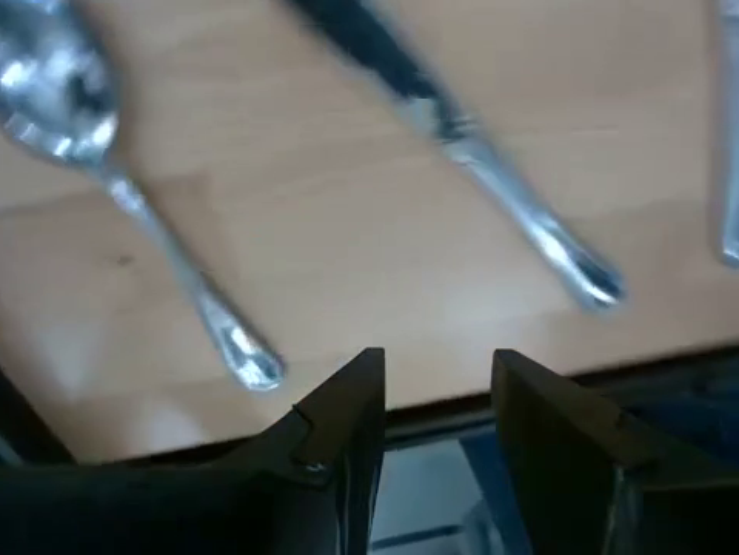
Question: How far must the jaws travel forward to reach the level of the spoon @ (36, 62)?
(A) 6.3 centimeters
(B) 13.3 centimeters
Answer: A

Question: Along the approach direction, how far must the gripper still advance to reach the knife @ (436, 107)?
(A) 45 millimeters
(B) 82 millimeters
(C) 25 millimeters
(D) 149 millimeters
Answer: B

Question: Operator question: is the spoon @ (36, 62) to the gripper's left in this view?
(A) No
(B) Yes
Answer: B

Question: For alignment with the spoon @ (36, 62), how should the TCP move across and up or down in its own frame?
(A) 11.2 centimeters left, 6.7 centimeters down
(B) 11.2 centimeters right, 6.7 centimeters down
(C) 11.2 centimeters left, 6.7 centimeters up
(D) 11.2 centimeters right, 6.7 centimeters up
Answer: C

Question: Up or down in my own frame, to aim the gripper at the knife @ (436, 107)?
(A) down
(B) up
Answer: B

